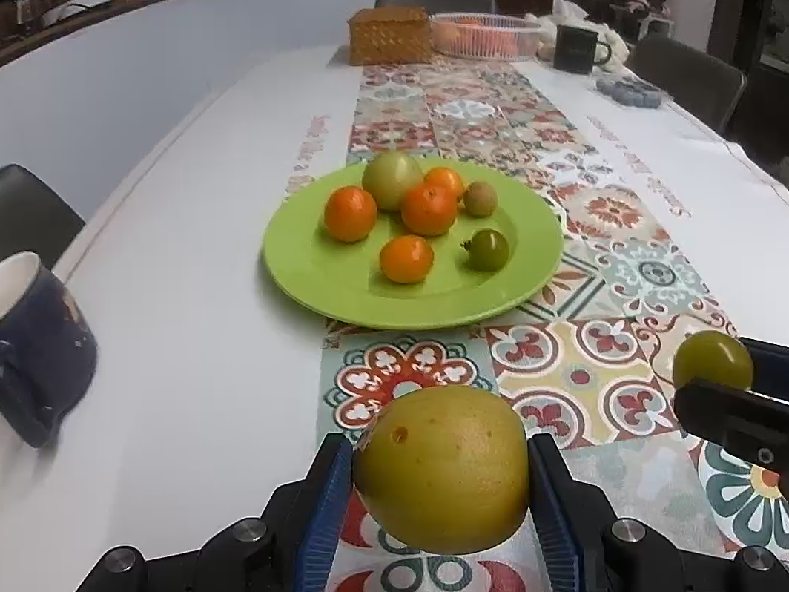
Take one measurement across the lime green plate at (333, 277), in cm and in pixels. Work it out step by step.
Real size ≈ 21.6 cm
Opposite edges: (263, 256), (560, 233)
Size in pixels = √((560 - 263)² + (256 - 233)²) = 298 px
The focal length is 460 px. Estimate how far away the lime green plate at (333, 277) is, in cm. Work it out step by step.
Distance = focal length · real size / size in pixels = 460 · 21.6 / 298 = 33.3 cm
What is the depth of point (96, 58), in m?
0.834
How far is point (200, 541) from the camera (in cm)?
18.2
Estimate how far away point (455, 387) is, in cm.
12.0
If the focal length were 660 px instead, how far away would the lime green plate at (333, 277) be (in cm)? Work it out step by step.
Distance = focal length · real size / size in pixels = 660 · 21.6 / 298 = 47.8 cm
